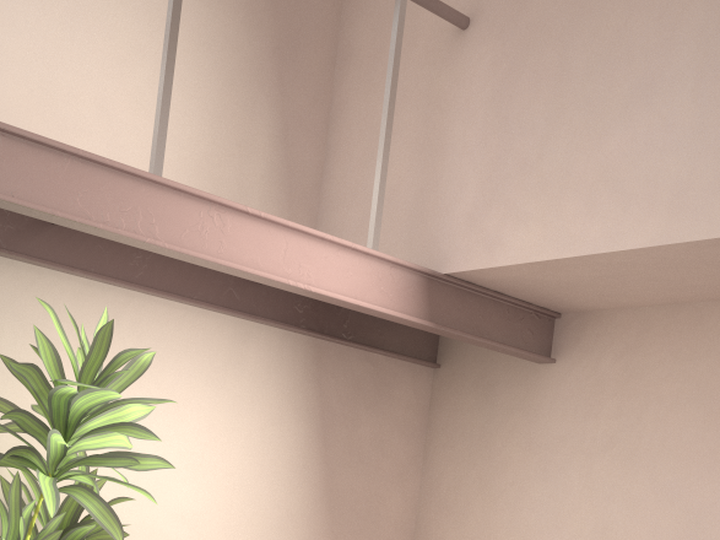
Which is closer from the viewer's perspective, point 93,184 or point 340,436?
point 93,184

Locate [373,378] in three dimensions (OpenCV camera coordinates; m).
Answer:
(0.06, 0.47, 4.94)

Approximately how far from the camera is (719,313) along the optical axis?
13.4 ft

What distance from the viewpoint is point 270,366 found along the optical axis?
15.1 feet

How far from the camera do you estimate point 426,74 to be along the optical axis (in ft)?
15.1

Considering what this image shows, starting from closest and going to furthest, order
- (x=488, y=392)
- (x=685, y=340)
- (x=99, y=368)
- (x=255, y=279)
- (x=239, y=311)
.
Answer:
(x=99, y=368) < (x=255, y=279) < (x=685, y=340) < (x=239, y=311) < (x=488, y=392)

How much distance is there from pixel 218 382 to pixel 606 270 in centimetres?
157

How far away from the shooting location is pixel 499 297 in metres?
4.44

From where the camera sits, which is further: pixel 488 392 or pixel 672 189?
pixel 488 392

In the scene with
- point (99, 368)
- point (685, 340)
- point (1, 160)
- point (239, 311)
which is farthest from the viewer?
point (239, 311)

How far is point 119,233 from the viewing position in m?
3.41

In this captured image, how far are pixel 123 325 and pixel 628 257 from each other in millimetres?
1834

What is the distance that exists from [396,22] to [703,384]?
1.70 metres

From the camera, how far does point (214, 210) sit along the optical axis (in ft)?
12.0

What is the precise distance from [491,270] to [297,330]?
940mm

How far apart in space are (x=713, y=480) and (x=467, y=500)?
4.06 feet

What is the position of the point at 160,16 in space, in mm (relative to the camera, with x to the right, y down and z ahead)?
(-743, -915, 4573)

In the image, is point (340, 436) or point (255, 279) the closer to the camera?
point (255, 279)

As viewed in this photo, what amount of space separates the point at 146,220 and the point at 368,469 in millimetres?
1820

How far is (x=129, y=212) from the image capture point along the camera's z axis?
348 centimetres

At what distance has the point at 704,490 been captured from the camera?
12.8 feet

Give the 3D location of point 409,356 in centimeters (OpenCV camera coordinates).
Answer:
(22, 38, 503)

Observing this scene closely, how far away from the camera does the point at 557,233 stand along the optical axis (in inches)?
152
